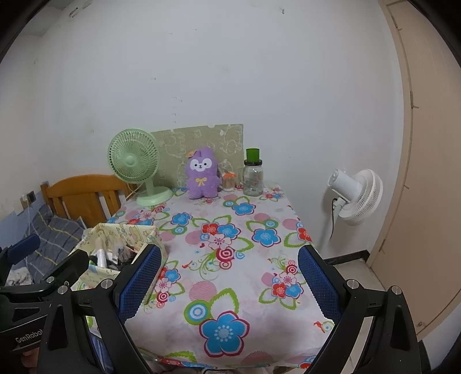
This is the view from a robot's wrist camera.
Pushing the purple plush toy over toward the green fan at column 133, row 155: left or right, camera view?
left
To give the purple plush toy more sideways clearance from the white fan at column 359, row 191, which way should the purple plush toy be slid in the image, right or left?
left
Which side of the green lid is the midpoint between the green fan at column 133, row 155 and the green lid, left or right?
left
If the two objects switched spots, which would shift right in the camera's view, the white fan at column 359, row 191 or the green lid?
the green lid
